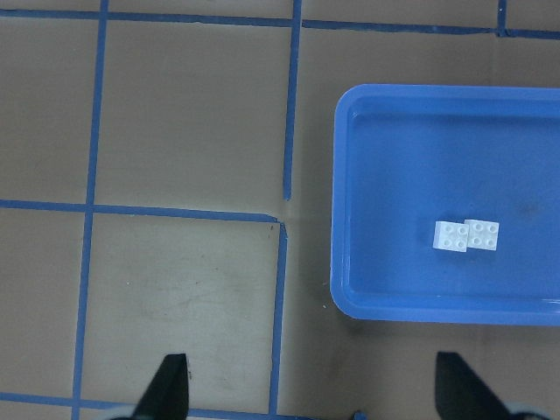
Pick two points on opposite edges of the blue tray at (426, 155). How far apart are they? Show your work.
Real size ≈ 26.4 cm
Edge pixels: (444, 321), (450, 86)
Apparent size = √((450 - 444)² + (321 - 86)²) = 235 px
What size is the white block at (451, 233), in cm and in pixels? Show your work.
Real size ≈ 3.1 cm
Edge pixels: (449, 249), (453, 222)
Apparent size = √((453 - 449)² + (249 - 222)²) = 27 px
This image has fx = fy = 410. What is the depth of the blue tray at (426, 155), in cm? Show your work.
Distance from the camera = focal length × real size / apparent size = 410 × 26.4 / 235 = 46.1 cm
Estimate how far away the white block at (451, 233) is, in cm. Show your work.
Distance from the camera = focal length × real size / apparent size = 410 × 3.1 / 27 = 47.1 cm
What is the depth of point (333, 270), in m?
0.46
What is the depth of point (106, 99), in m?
0.50
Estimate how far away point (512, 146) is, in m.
0.48
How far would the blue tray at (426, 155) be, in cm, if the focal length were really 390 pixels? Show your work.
Distance from the camera = focal length × real size / apparent size = 390 × 26.4 / 235 = 43.8 cm
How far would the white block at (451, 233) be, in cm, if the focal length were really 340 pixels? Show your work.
Distance from the camera = focal length × real size / apparent size = 340 × 3.1 / 27 = 39.0 cm
